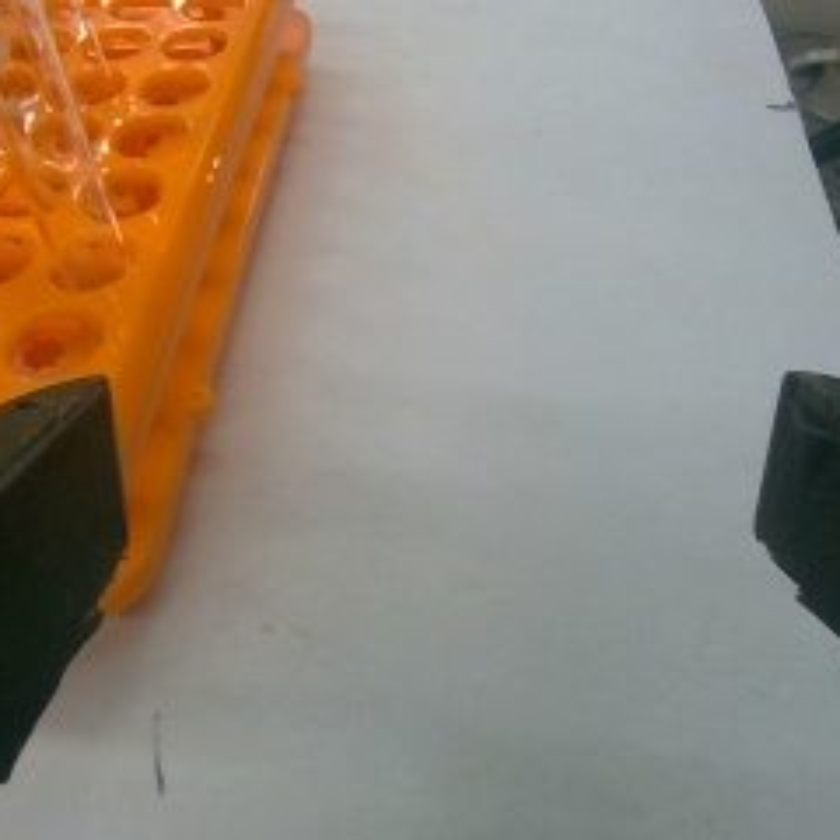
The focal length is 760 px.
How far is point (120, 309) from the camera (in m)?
0.15
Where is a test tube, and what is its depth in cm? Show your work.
Pixel: (19, 61)
Edge pixels: (6, 150), (81, 120)
Size in the image = sqrt((81 - 6)^2 + (150 - 120)^2) = 81 px
True size: about 1.5 cm
Distance from the camera = focal length * true size / size in the image = 760 * 1.5 / 81 = 14.1 cm
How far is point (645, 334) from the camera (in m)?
0.21
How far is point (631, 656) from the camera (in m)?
0.15
